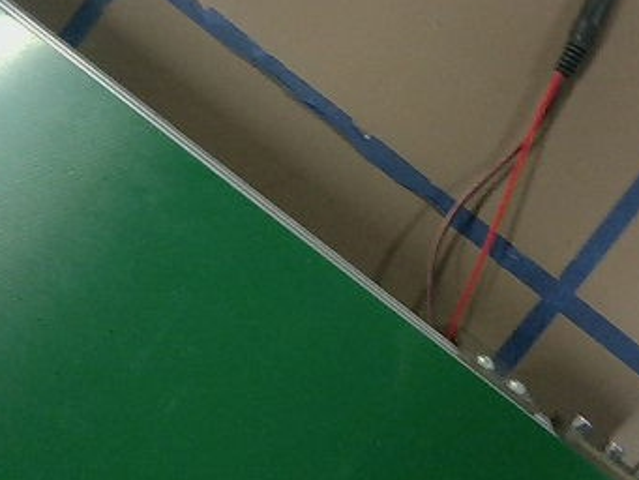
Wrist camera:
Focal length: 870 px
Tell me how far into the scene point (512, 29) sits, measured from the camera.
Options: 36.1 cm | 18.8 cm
36.1 cm
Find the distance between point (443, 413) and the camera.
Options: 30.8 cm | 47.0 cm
30.8 cm
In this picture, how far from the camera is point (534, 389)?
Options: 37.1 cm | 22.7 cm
37.1 cm
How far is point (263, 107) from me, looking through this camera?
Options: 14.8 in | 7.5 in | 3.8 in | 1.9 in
14.8 in
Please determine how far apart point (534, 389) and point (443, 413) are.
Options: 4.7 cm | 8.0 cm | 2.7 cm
8.0 cm
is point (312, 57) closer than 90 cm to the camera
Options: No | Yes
Yes
